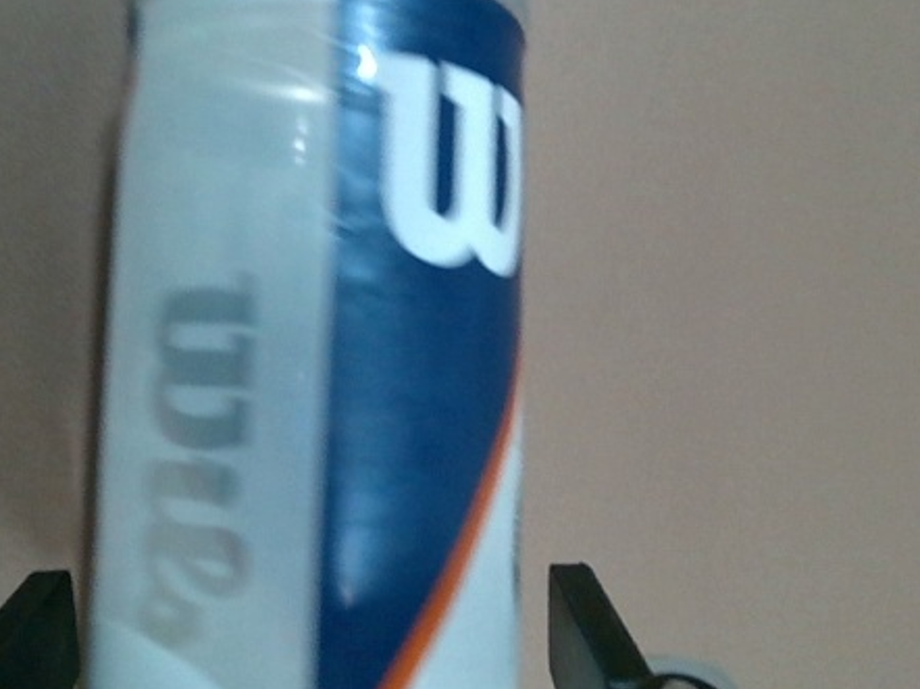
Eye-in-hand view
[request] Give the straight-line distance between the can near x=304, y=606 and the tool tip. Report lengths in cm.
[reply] That's about 5.8cm.
